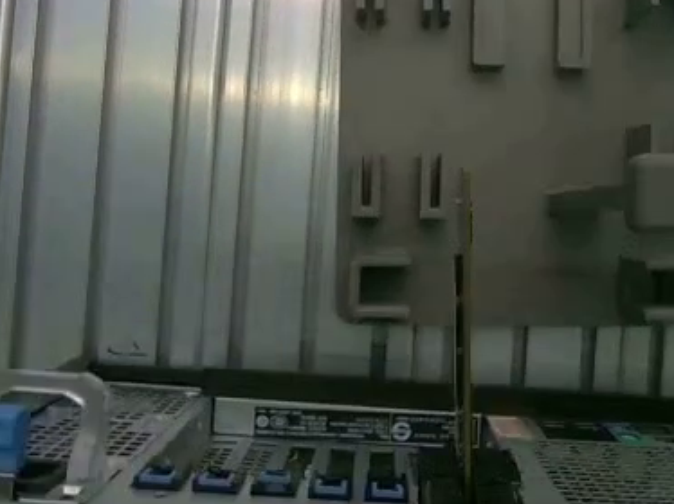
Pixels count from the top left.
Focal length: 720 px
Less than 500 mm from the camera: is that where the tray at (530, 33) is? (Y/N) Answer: Y.
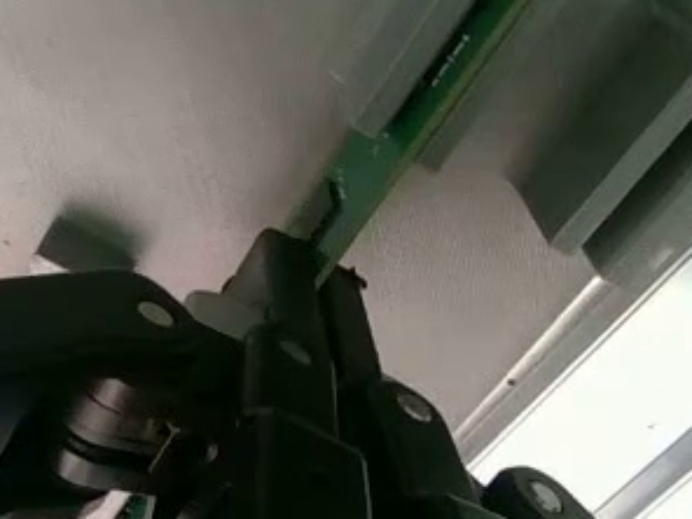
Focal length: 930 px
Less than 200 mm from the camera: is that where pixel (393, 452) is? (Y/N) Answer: Y.
